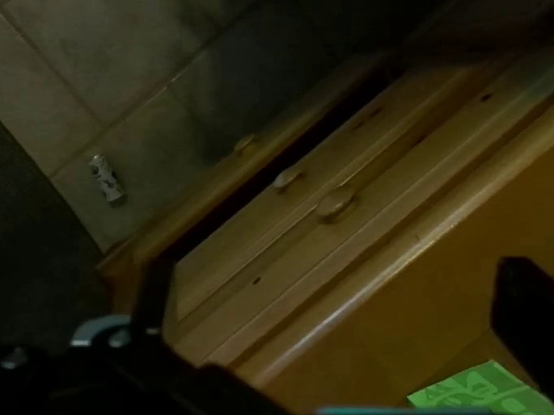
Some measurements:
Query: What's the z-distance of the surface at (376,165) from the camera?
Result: Somewhere near 68.4 centimeters.
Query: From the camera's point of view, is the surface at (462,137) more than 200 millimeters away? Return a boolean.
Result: True
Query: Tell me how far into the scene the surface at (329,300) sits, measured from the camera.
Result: Estimated at 42.8 centimeters.
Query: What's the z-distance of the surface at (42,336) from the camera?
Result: That's 124.9 centimeters.
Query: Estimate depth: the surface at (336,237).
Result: About 55.5 centimeters.
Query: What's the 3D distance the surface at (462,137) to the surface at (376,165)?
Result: Just about 14.7 centimeters.
